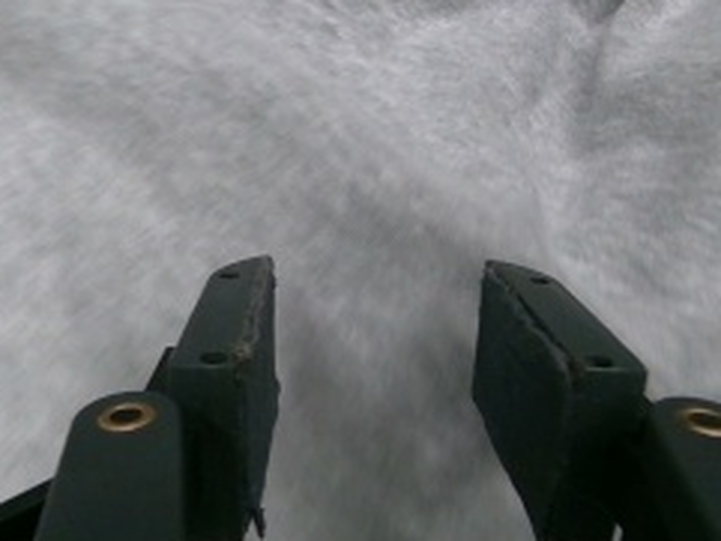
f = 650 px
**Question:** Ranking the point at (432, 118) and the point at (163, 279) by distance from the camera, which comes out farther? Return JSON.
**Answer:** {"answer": "point at (432, 118)"}

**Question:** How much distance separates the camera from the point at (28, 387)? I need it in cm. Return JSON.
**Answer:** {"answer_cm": 11.8}

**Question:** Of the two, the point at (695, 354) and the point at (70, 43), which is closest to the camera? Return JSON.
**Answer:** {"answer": "point at (695, 354)"}

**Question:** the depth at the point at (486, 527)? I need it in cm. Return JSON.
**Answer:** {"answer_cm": 10.4}

